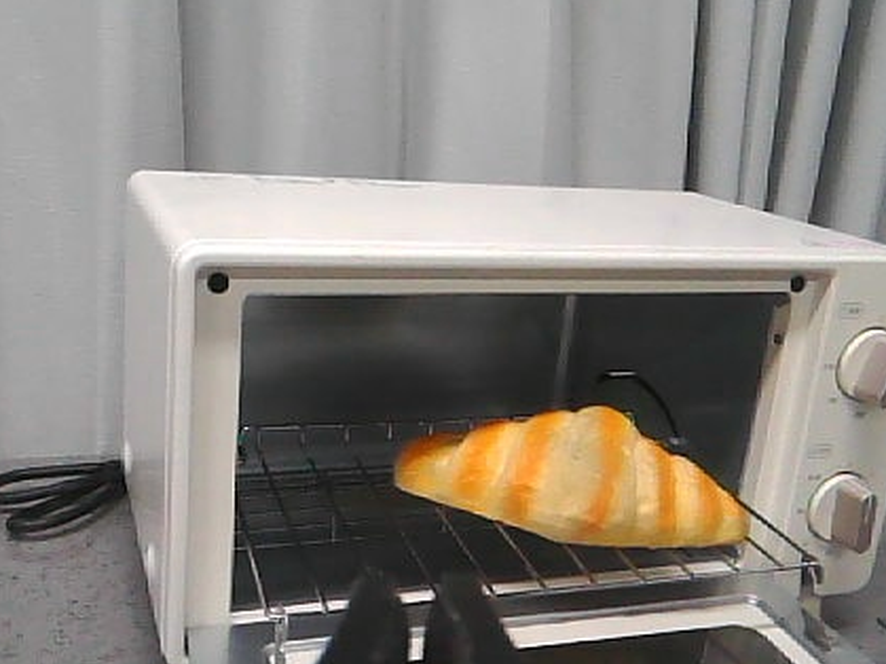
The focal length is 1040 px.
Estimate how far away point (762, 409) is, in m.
0.509
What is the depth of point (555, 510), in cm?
43.8
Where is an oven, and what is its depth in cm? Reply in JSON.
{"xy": [322, 322], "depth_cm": 59.7}
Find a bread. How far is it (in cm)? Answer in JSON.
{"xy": [571, 476], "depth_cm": 44.0}
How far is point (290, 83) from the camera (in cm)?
68.0
